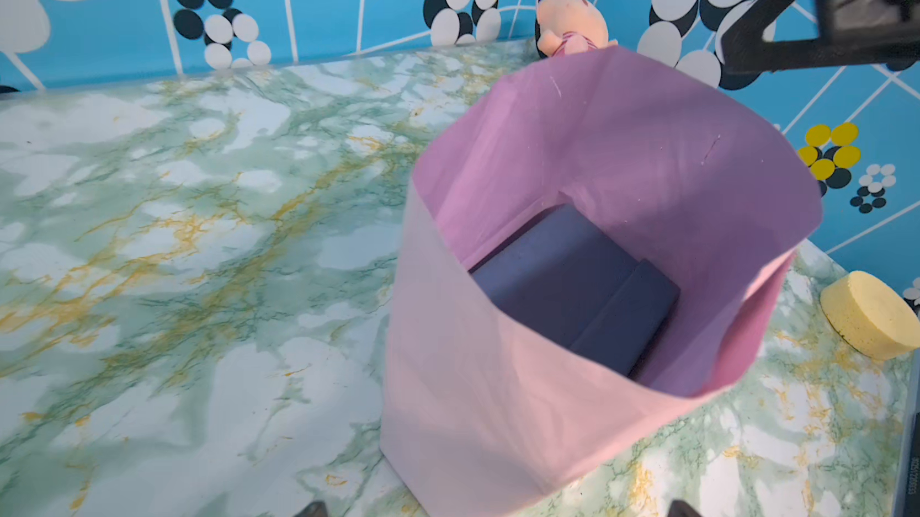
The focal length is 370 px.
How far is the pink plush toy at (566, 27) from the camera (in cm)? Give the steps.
Actual size ≈ 9.6 cm
Opposite edges: (540, 28), (607, 27)
Size in the image = √((607 − 540)² + (28 − 27)²) = 67 px
Depth = focal length × actual size ÷ size in the image = 370 × 9.6 ÷ 67 = 53.0 cm
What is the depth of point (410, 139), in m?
0.404
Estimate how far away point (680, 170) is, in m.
0.173
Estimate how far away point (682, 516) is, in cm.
8.3
